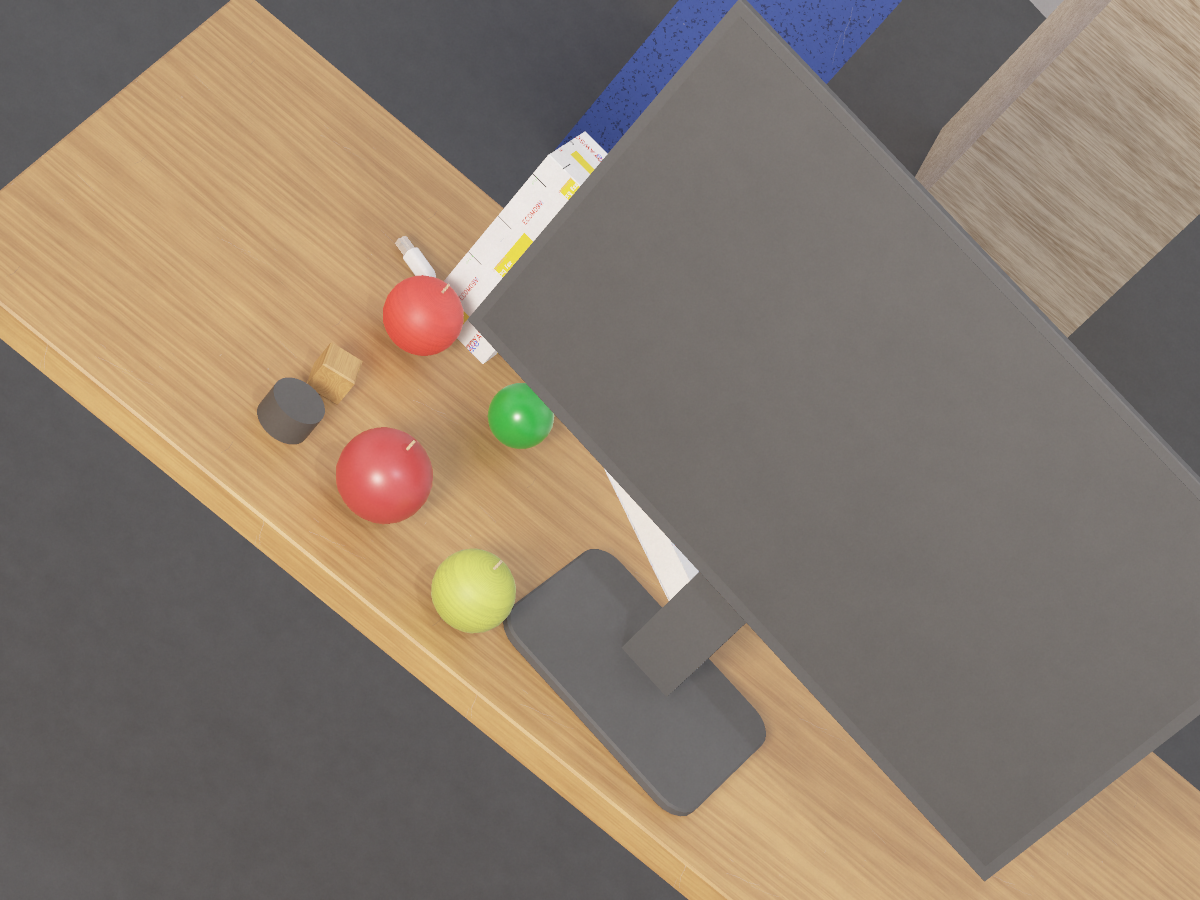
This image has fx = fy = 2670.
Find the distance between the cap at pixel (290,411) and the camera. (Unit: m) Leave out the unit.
2.12

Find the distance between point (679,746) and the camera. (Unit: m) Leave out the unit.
2.17

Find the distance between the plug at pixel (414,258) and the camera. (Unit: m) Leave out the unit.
2.36

